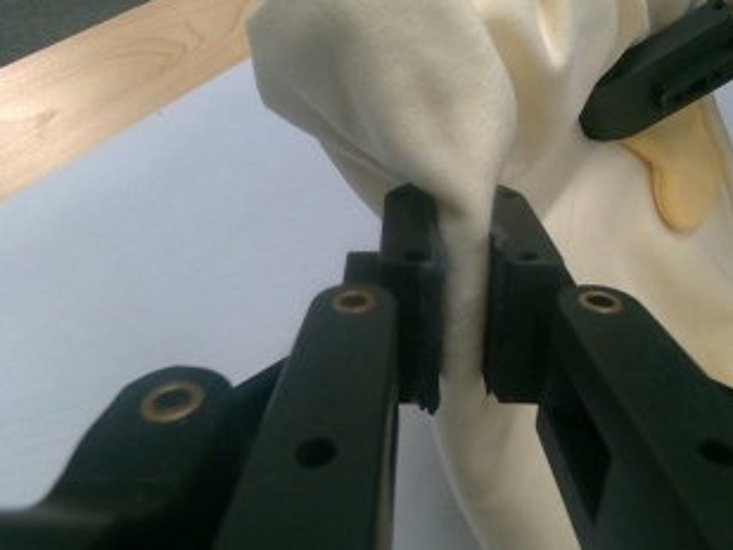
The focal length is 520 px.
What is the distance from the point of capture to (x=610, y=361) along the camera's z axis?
0.061 metres

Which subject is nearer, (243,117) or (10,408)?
(10,408)

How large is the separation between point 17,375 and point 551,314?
193 millimetres

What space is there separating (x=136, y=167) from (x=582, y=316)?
0.224 meters

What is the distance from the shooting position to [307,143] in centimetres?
25.9

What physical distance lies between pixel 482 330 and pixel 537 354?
14 mm

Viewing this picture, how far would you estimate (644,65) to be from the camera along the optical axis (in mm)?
118

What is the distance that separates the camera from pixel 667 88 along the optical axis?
4.71 inches

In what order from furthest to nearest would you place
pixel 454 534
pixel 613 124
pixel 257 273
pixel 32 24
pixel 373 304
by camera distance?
1. pixel 32 24
2. pixel 257 273
3. pixel 454 534
4. pixel 613 124
5. pixel 373 304

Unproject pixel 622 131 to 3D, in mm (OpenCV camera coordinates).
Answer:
(71, -40, 135)

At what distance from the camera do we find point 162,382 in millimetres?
68

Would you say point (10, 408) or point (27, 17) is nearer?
point (10, 408)

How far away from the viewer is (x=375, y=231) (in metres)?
0.237

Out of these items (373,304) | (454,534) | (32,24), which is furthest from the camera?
(32,24)

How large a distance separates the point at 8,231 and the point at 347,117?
18.7cm

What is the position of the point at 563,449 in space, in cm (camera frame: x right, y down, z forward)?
(2.9, 2.6, 7.4)

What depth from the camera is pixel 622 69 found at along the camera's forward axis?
12.2 cm

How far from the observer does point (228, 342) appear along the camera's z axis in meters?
0.207

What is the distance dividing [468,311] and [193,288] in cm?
15.0

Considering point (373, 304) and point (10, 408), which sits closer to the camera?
point (373, 304)

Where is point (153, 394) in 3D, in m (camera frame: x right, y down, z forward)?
(-0.026, 0.015, 0.066)

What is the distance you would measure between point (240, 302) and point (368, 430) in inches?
6.60

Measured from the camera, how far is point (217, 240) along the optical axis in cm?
22.8
